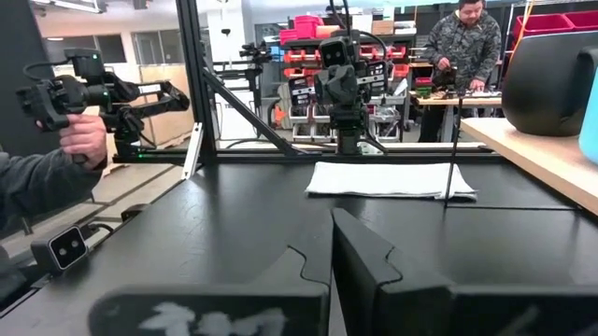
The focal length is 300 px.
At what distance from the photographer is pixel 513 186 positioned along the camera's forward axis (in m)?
0.566

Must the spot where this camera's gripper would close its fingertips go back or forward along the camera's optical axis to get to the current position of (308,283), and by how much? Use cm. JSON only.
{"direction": "back", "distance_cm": 5.2}

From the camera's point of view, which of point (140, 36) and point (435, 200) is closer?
point (435, 200)

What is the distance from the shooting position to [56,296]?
35.0cm

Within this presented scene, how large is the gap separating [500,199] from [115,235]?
641 mm

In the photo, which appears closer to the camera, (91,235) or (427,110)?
(91,235)

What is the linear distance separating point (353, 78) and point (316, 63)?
6.303ft

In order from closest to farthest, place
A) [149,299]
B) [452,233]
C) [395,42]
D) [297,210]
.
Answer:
[149,299] < [452,233] < [297,210] < [395,42]

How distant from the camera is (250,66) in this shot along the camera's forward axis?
354.6cm

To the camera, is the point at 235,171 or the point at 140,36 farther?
the point at 140,36

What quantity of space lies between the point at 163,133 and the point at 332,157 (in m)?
3.460

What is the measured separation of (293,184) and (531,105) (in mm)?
418

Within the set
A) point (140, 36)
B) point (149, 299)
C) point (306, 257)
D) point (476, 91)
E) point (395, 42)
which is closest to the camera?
point (149, 299)

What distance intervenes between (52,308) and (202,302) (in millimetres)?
420

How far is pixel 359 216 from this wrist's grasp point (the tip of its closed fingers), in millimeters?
399

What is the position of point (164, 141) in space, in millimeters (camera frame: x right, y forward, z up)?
(-1670, 3717, 347)

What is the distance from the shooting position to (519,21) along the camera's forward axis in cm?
333.7

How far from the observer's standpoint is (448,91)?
244.4cm

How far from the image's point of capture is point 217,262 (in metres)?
0.395

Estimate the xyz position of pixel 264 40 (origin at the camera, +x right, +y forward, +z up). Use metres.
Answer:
(-0.402, 3.450, 1.481)

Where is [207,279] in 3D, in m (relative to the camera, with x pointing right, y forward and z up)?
(-0.112, 0.365, -0.134)

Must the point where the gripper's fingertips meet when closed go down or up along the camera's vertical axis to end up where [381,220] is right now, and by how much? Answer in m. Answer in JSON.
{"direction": "down", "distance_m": 0.063}

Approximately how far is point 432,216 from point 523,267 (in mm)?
144

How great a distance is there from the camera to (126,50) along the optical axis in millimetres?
3739

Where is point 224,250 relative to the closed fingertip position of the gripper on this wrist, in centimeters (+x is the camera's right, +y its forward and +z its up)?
(-11.6, 31.2, -9.5)

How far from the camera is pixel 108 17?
3.529 metres

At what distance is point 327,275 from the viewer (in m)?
0.061
